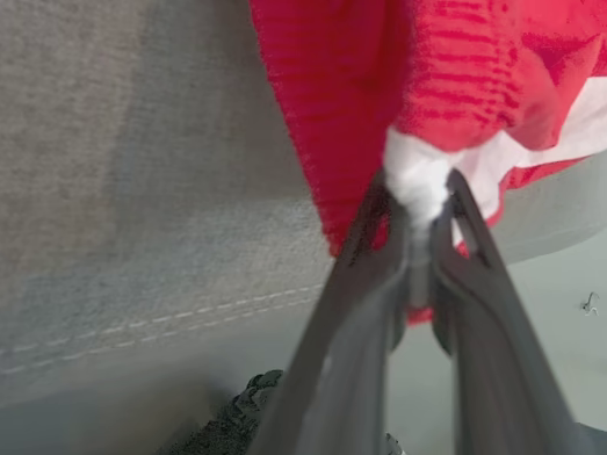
Seen from the camera, the spot at (79, 158) lies at a depth of 11.2 centimeters.
Measured from the camera, the spot at (40, 131) is 10.5 centimeters away.
The spot at (599, 390) lies at roughly 172.6 centimeters from the camera.
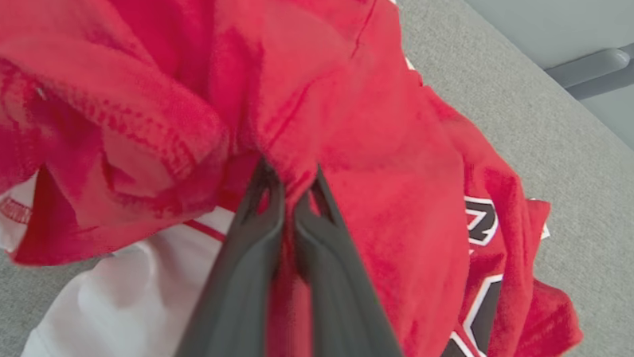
Seen from the camera, the spot at (471, 338) lies at a depth of 18.1 centimeters.
Measured from the camera, the spot at (614, 213) is 27.5 centimeters away.
The spot at (494, 77) lies at roughly 24.8 centimeters from the camera.
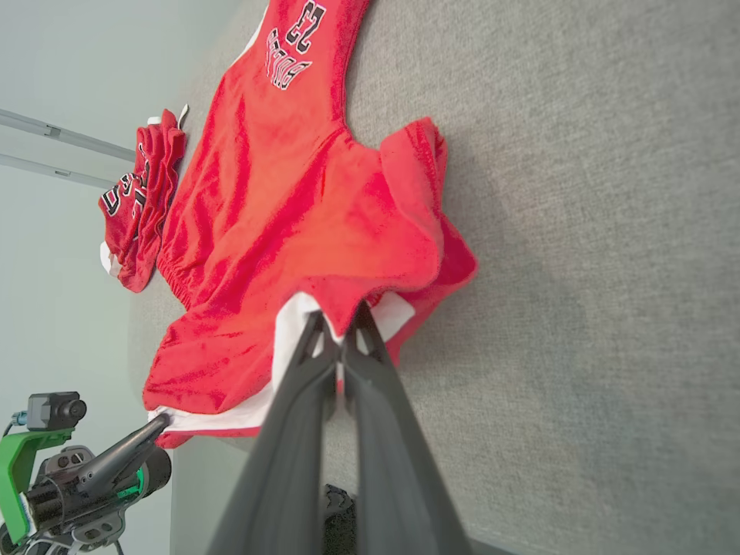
Seen from the camera, the shorts at (288, 200) lies at a depth of 23.1 centimeters.
Measured from the camera, the spot at (489, 307) is 16.3 centimeters away.
The spot at (65, 521) lies at roughly 24.6 centimeters from the camera.
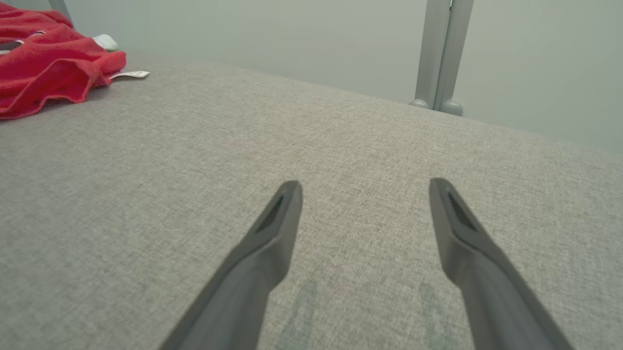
Seen from the camera, the grey post at (455, 22) lies at a depth of 47.3 centimeters.
Measured from the camera, the spot at (571, 293) is 11.5 centimeters away.
The garment at (7, 70) lies at roughly 26.8 centimeters from the camera.
